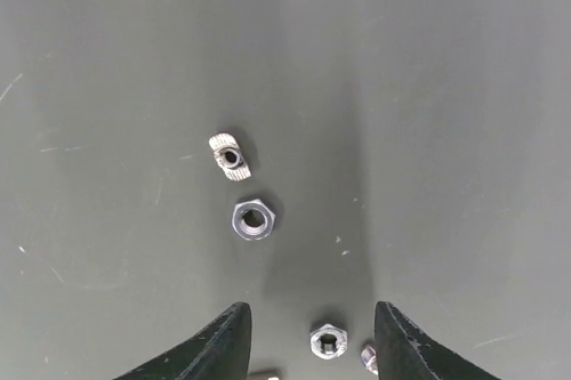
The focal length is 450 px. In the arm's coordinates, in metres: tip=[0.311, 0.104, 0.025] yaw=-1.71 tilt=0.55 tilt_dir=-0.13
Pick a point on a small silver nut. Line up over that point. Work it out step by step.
Small silver nut: pixel (329, 339)
Going straight down, the gripper lands at: (312, 296)
Offset right in the image ≈ 0.006 m
Offset up in the image ≈ -0.017 m
Image right, in the arm's axes = (cos(yaw), sin(yaw)) = (cos(-1.71), sin(-1.71)) = (-0.139, -0.990)
Image up, in the arm's axes = (-sin(yaw), cos(yaw)) = (0.990, -0.139)
Move = offset right × image right + offset up × image up = 0.006 × (-0.139, -0.990) + (-0.017) × (0.990, -0.139) = (-0.018, -0.004) m
Goal = tip + move = (0.311, 0.104) + (-0.018, -0.004) = (0.293, 0.100) m
Distance to move = √((-0.018)² + (-0.004)²) = 0.018 m
Lined up before moving (within 0.02 m)? 0.018 < 0.02, so yes
